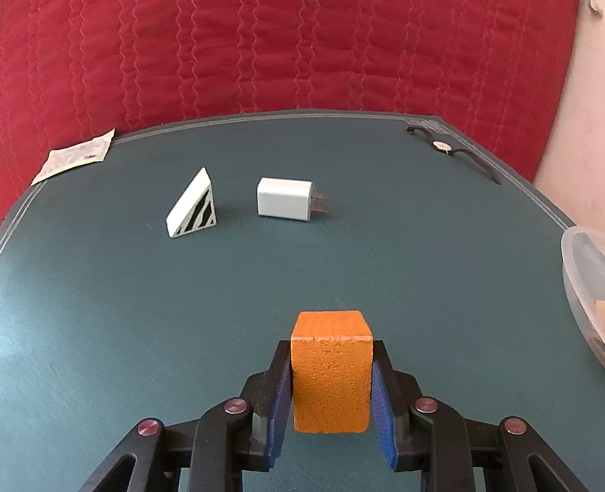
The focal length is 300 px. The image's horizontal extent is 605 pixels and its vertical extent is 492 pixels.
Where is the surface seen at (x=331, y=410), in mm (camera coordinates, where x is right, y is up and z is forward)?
(10, -63, 102)

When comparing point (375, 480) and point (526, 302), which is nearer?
point (375, 480)

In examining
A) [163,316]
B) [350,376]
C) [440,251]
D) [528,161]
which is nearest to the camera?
[350,376]

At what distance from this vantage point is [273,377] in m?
0.092

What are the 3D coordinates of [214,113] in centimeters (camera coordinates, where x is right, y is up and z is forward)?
(-15.4, 22.7, 46.0)

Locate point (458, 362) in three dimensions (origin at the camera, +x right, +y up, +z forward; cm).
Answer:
(9.3, -7.0, 15.2)

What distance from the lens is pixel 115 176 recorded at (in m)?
0.316

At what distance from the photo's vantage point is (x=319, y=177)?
0.310m

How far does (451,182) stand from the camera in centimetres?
32.7

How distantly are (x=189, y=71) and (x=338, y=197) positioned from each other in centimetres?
35.1

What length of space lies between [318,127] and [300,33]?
0.600 feet

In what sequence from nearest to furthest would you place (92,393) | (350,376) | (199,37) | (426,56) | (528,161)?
(350,376), (92,393), (199,37), (426,56), (528,161)

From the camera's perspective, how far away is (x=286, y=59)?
1.430 ft

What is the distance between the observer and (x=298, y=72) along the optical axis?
0.455m

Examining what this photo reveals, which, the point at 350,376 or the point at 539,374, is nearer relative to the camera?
the point at 350,376

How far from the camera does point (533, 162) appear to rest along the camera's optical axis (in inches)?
27.44

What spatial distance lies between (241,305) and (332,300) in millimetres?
58

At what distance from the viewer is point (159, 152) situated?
35.9 centimetres

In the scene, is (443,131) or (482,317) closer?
(482,317)

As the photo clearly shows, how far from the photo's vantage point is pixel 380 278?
0.205 metres

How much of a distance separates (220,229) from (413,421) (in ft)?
0.681

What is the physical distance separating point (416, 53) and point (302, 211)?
46.4 centimetres

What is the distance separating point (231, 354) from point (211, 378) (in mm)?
18
